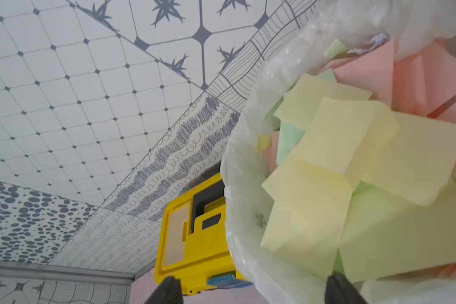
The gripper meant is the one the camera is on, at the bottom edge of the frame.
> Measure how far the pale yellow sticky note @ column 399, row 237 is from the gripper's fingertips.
4.1 inches
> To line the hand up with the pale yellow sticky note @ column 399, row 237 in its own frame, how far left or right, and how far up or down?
right: 3.4 inches / down: 1.1 inches
